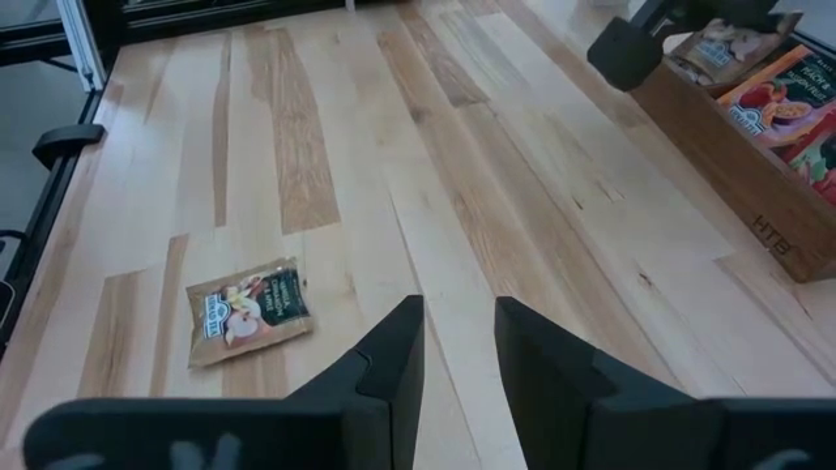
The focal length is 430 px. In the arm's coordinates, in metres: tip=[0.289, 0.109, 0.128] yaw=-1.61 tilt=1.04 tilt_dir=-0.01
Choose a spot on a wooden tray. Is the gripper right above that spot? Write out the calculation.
Wooden tray: pixel (779, 206)
Spot straight below the gripper: (451, 448)
Error right in the picture ≈ 0.225 m
Error up in the picture ≈ 0.140 m
Picture right, in the arm's axes = (cos(yaw), sin(yaw)) = (cos(-1.61), sin(-1.61)) = (-0.039, -0.999)
Picture up, in the arm's axes = (-sin(yaw), cos(yaw)) = (0.999, -0.039)
Move = error right * picture right + error up * picture up = 0.225 * (-0.039, -0.999) + 0.140 * (0.999, -0.039) = (0.131, -0.230) m
Goal = tip + move = (0.289, 0.109) + (0.131, -0.230) = (0.420, -0.121) m
Length of the move = sqrt(0.131^2 + (-0.230)^2) = 0.265 m
Lined up (within 0.02 m)? 0.265 >= 0.02, so no
